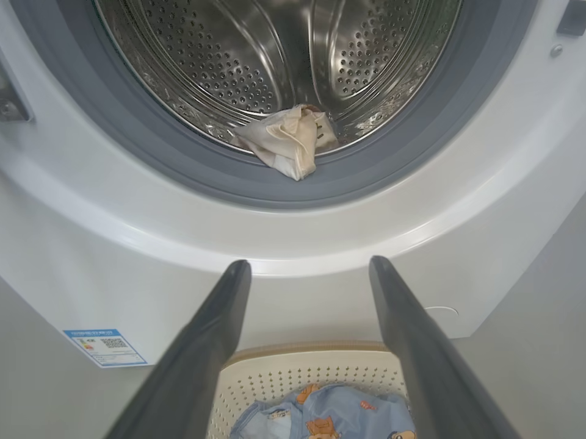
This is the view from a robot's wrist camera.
the point at 19,116 observed depth - 21.0 cm
Distance (the point at 350,197, the point at 19,116) - 25.6 cm
the point at 13,386 depth estimate - 43.8 cm
the point at 297,356 depth (from camera) - 35.4 cm
estimated depth of the point at 525,385 - 42.3 cm
camera-to-point at 499,106 distance - 22.2 cm
